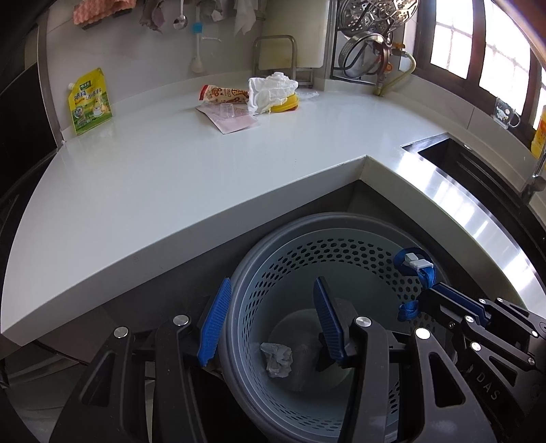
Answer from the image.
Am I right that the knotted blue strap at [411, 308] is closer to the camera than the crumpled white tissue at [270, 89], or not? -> yes
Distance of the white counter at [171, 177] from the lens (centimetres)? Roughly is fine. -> About 18 centimetres from the camera.
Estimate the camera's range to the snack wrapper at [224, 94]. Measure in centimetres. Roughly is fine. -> Depth: 33 centimetres.
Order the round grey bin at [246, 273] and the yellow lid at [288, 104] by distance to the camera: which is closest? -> It's the round grey bin.
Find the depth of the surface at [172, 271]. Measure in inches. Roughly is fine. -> Roughly 7 inches from the viewpoint.
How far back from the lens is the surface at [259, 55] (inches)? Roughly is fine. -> I'd estimate 21 inches.
